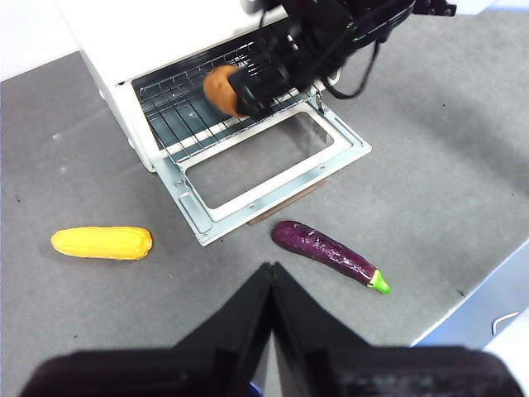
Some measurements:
For pointing straight at the round orange-brown potato, is the needed shift up or down in the camera frame? up
side-to-side offset of the round orange-brown potato from fingertips
Use inches. 2.6 in left
How distant is the yellow-orange ribbed vegetable at pixel <121, 243> from the gripper fingertips in inches? roughly 16.6 in
Please estimate the fingertips' distance from the purple eggplant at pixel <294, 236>. Use inches. roughly 14.9 in
